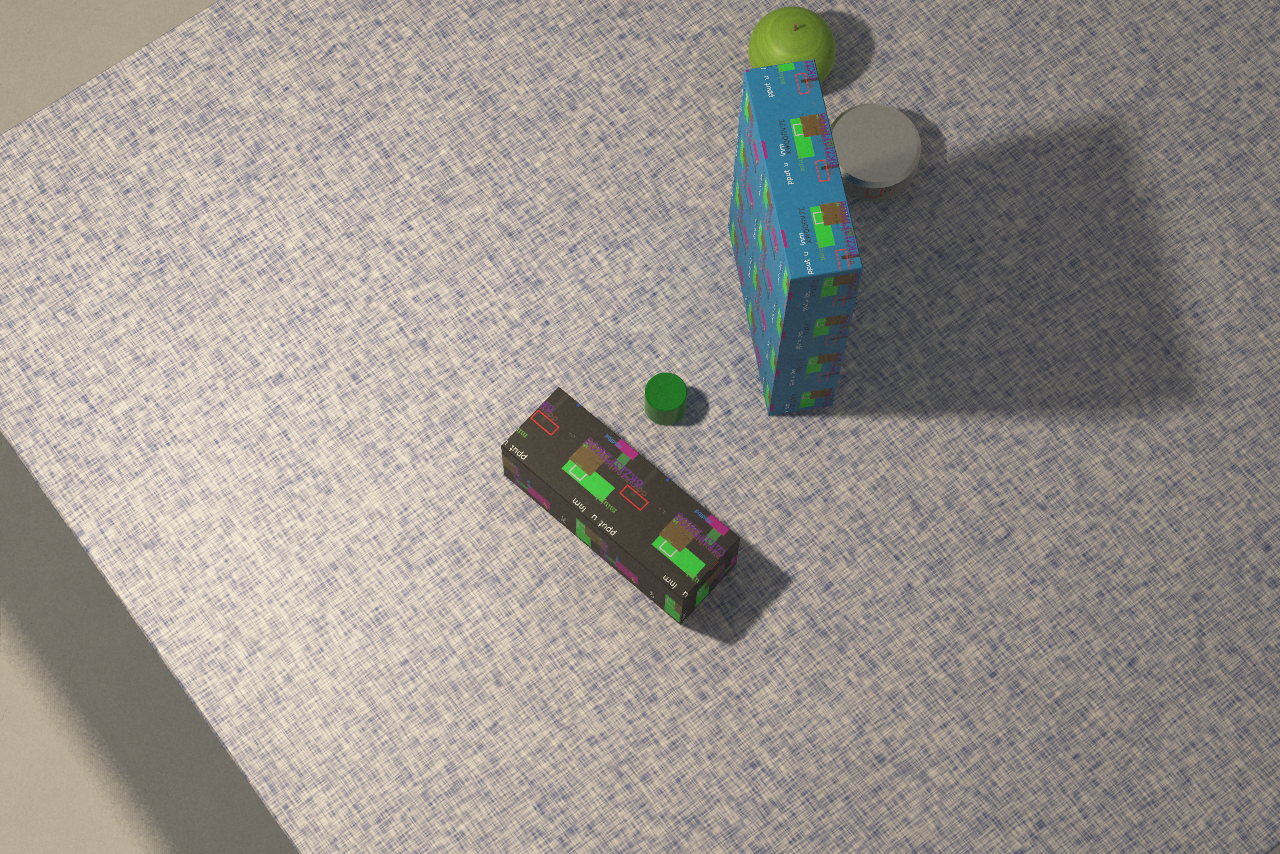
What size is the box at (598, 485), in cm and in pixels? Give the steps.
Real size ≈ 20.9 cm
Endpoints: (524, 423), (715, 585)
Size in pixels = √((715 − 524)² + (585 − 423)²) = 250 px
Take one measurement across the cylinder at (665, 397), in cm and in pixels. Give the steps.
Real size ≈ 4.5 cm
Endpoints: (665, 372), (665, 424)
Size in pixels = 424 − 372 = 52 px
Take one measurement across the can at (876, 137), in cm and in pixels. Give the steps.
Real size ≈ 8.9 cm
Endpoints: (868, 103), (890, 198)
Size in pixels = √((890 − 868)² + (198 − 103)²) = 98 px
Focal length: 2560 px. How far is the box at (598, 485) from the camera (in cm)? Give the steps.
Distance from the camera = focal length × real size ÷ size in pixels = 2560 × 20.9 ÷ 250 = 214.0 cm
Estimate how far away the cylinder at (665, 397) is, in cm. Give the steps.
Distance from the camera = focal length × real size ÷ size in pixels = 2560 × 4.5 ÷ 52 = 221.5 cm
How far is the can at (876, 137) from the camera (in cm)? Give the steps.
Distance from the camera = focal length × real size ÷ size in pixels = 2560 × 8.9 ÷ 98 = 232.5 cm
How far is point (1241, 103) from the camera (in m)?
2.336
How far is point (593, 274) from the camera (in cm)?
226.5
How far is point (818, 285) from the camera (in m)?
1.974
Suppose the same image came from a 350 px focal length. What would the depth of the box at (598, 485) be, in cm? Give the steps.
Distance from the camera = focal length × real size ÷ size in pixels = 350 × 20.9 ÷ 250 = 29.3 cm
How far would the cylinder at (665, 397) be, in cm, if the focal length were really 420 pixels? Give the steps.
Distance from the camera = focal length × real size ÷ size in pixels = 420 × 4.5 ÷ 52 = 36.3 cm
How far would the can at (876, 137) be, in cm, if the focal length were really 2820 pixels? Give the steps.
Distance from the camera = focal length × real size ÷ size in pixels = 2820 × 8.9 ÷ 98 = 256.1 cm
